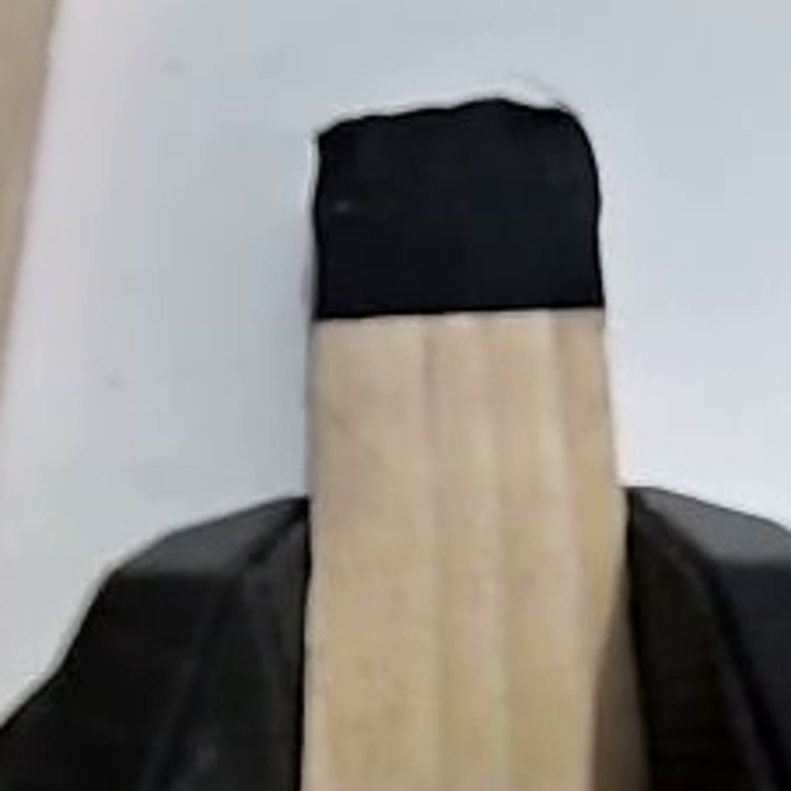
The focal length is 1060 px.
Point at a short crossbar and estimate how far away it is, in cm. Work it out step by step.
Location: (453, 404)
Opposite edges: (306, 689), (631, 689)
Size in the image = 631 - 306 = 325 px
Actual size: about 2.7 cm
Distance from the camera = focal length * actual size / size in the image = 1060 * 2.7 / 325 = 8.8 cm
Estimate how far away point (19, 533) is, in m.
0.11
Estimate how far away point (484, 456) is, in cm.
9.3
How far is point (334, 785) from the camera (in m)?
0.09
